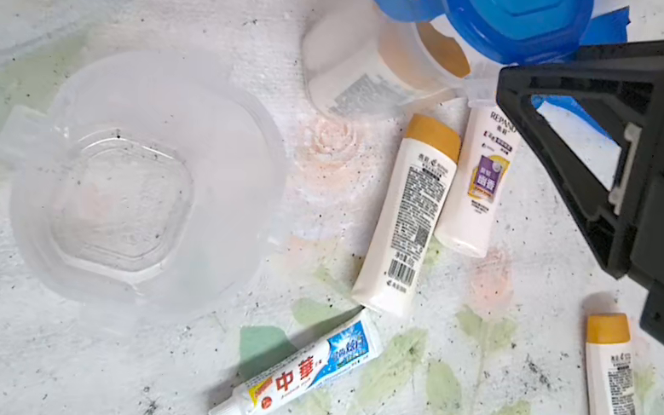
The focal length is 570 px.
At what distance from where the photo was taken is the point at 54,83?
12.10 inches

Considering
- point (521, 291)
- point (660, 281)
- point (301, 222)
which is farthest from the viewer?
point (521, 291)

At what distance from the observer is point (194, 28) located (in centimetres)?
33.4

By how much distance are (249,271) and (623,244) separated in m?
0.223

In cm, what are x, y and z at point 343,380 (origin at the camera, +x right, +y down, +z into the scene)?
(1.0, 9.5, 36.1)

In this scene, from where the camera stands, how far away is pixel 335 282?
1.184ft

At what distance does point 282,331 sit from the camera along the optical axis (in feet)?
1.138

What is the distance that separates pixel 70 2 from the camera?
1.017 ft

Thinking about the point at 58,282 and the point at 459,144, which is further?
the point at 459,144

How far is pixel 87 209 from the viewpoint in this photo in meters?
0.311

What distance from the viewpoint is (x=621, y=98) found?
158 millimetres

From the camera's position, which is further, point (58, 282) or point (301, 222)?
point (301, 222)

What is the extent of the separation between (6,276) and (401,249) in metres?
0.198

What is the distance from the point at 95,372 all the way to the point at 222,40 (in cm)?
17.5

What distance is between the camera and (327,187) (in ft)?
1.186

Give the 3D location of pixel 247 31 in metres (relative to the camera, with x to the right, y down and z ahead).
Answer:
(-0.049, -0.100, 0.345)

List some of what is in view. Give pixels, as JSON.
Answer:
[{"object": "cup", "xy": [333, 39]}]

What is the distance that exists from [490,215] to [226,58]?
19.3 centimetres
